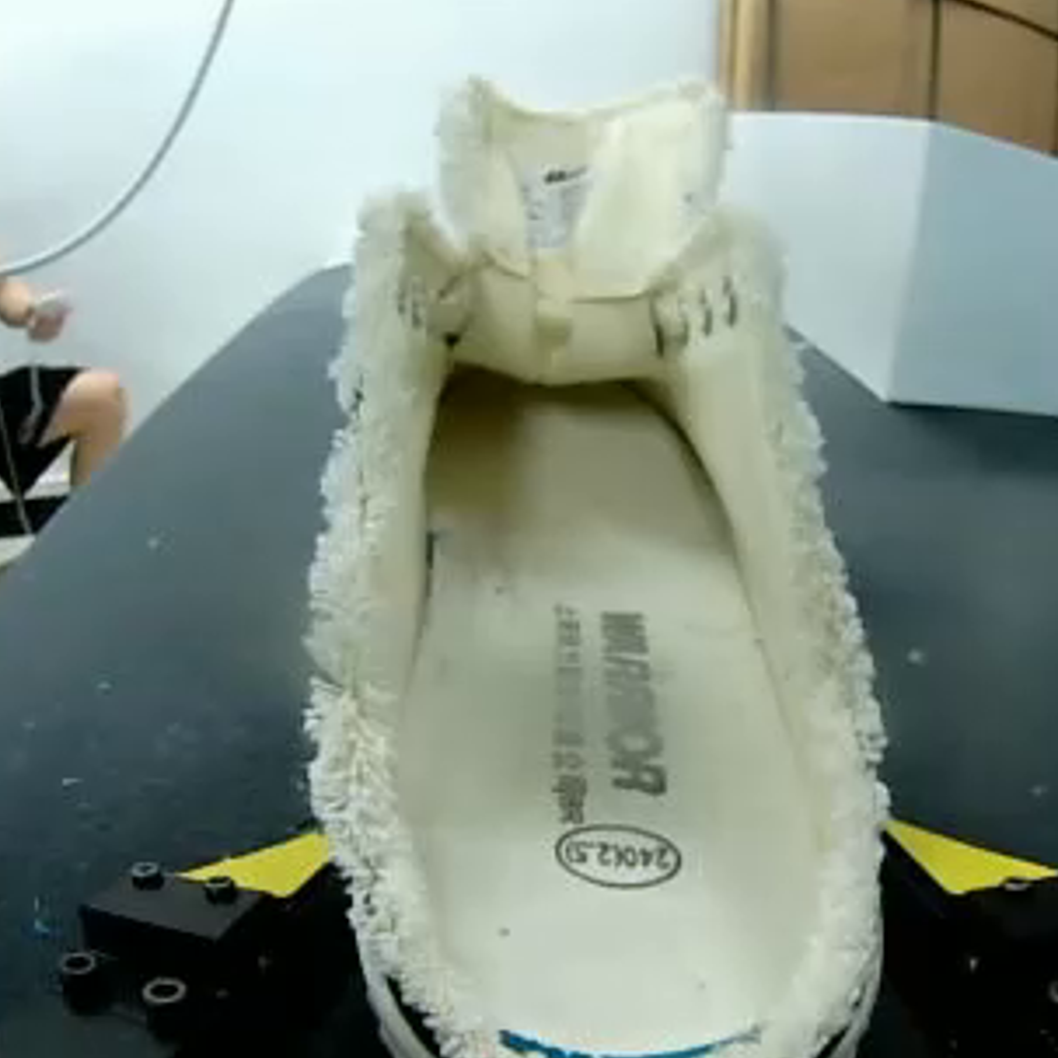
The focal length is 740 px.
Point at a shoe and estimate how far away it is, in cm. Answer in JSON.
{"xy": [361, 693], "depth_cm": 8.8}
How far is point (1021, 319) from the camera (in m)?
0.33
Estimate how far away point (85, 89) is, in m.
0.99
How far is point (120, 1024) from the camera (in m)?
0.05
